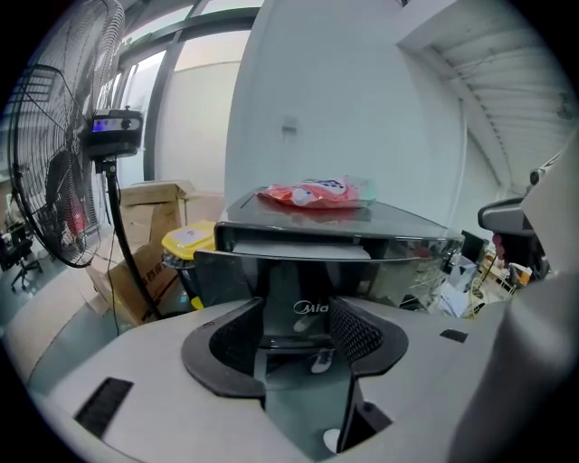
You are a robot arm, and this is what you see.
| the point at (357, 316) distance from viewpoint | 64mm. |
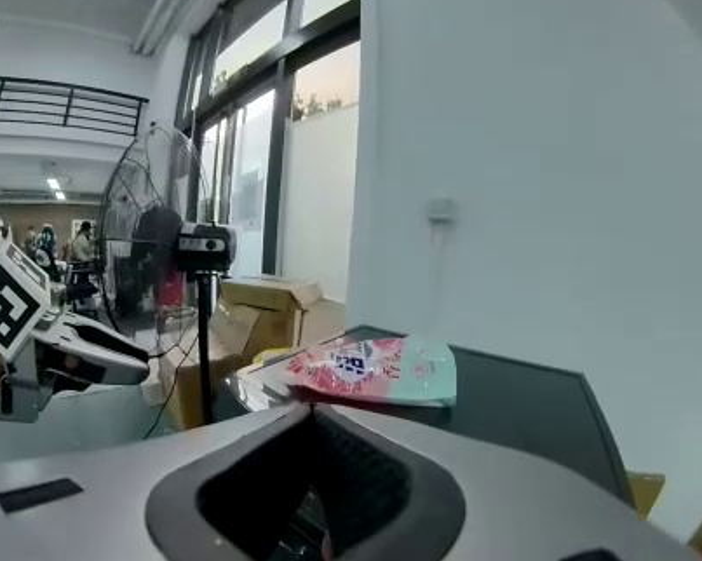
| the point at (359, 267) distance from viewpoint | 1090mm. |
